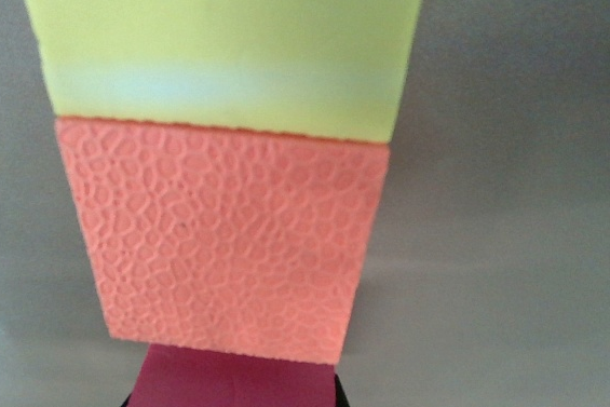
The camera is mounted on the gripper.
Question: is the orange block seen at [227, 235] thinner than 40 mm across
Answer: No.

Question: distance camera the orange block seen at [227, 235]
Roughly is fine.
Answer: Approx. 4 in.

